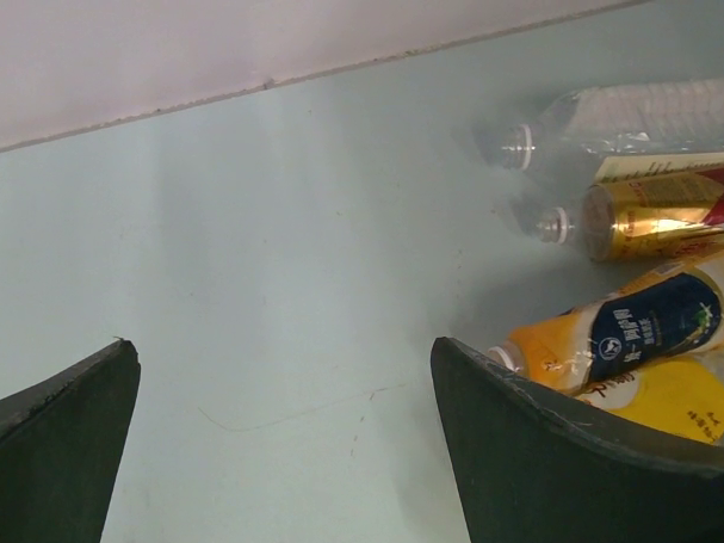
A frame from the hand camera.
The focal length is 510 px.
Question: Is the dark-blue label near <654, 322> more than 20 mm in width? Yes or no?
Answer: Yes.

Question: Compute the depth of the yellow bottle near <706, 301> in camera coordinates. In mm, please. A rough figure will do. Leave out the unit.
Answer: 346

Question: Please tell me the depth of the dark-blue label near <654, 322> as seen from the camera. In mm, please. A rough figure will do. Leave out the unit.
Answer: 343

